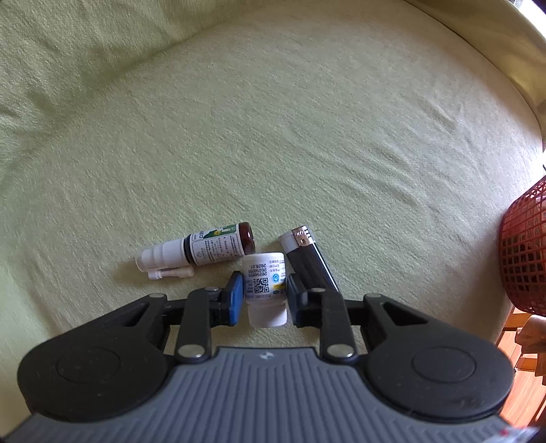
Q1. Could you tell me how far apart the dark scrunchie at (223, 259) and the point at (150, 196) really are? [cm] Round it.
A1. Dark scrunchie not found.

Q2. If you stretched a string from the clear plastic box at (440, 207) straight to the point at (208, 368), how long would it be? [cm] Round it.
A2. Clear plastic box not visible.

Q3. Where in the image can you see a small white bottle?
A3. (264, 272)

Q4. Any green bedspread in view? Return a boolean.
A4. True

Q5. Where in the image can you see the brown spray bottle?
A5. (212, 248)

